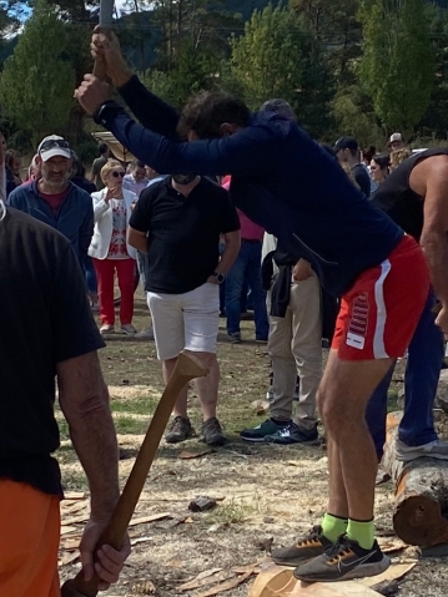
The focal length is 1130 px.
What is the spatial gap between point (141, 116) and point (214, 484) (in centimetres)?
350

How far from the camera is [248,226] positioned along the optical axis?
42.0 ft

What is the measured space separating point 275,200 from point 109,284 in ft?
29.9

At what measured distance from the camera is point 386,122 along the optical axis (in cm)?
6107

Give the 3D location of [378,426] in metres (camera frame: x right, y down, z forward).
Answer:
(0.89, 0.73, 6.47)

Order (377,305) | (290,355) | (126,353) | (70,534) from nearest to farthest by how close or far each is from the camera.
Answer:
(377,305) → (70,534) → (290,355) → (126,353)

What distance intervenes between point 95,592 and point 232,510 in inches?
146

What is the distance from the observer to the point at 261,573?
5135 mm

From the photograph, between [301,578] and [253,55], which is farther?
[253,55]

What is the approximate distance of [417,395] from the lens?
686 cm

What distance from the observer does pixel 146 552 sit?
6.18 metres

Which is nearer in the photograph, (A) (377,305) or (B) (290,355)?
(A) (377,305)

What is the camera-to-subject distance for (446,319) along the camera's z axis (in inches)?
238

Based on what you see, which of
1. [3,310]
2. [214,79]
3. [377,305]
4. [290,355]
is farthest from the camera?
[214,79]

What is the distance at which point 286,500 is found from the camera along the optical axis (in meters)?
7.10

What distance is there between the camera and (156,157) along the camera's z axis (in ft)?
14.3

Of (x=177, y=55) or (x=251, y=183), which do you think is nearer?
(x=251, y=183)

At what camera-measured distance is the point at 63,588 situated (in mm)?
3228

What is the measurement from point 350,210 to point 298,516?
2697mm

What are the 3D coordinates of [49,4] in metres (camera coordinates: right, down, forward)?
(-10.23, -17.24, 65.86)

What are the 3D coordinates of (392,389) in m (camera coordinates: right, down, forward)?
(1.57, 0.85, 10.51)

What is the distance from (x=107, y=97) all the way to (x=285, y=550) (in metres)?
2.17

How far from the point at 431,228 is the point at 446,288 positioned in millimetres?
333
